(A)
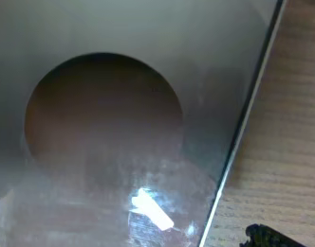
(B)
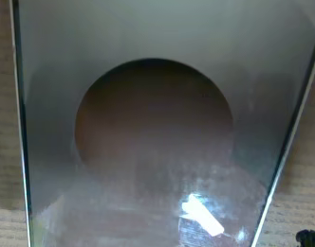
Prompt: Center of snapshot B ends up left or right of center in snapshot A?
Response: left

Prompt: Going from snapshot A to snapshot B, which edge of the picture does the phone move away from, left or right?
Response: left

